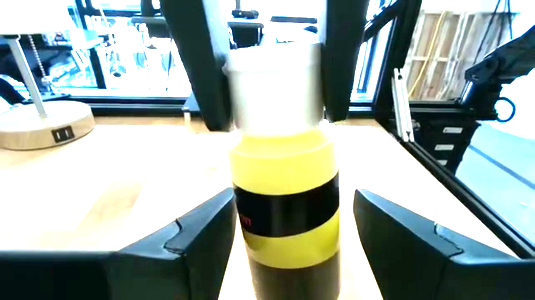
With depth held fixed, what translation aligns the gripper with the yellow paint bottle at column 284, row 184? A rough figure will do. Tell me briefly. 0 in to the left and 1 in up.
